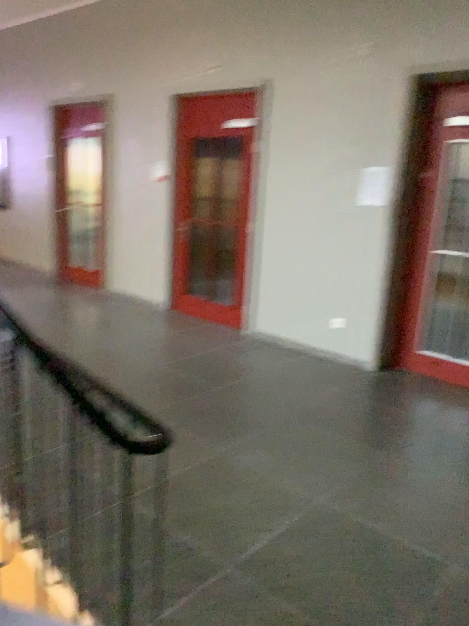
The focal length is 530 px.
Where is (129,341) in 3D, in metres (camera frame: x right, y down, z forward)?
(-0.96, 0.26, 4.90)

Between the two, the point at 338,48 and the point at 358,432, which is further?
the point at 338,48

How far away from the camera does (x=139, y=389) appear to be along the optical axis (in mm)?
3818

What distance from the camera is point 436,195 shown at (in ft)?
14.1

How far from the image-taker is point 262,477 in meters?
2.82

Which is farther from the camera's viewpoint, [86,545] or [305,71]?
[305,71]

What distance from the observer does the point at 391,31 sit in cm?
423

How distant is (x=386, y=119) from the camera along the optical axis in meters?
4.36

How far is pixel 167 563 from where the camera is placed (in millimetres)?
2136

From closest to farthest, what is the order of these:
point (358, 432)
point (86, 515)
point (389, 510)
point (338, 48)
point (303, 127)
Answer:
1. point (86, 515)
2. point (389, 510)
3. point (358, 432)
4. point (338, 48)
5. point (303, 127)

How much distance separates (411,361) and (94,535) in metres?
3.23

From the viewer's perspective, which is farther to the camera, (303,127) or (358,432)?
(303,127)

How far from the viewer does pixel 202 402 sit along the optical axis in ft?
12.1

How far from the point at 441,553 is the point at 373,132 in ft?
10.9

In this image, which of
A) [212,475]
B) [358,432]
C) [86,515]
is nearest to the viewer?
[86,515]

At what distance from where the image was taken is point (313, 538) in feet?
7.73

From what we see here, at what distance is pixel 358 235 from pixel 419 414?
169cm

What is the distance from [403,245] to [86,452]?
10.1 ft

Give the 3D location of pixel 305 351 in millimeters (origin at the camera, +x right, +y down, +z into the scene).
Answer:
(667, 361, 4987)

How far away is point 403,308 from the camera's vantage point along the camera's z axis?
180 inches

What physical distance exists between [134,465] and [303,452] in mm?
967

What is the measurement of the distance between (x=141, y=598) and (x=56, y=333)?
3.24 metres

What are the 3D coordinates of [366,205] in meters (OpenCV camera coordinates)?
(1.13, -0.92, 4.58)
